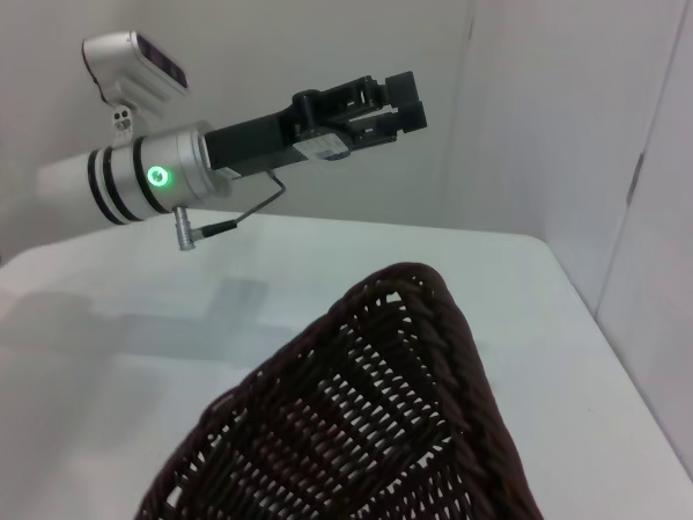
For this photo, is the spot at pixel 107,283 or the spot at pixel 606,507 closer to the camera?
the spot at pixel 606,507
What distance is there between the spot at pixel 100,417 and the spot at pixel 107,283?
22.0 cm
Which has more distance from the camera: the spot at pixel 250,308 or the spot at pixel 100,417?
the spot at pixel 250,308
